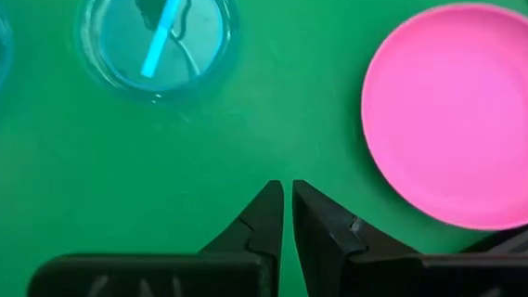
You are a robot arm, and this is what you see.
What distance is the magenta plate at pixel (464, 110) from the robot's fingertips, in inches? About 10 inches
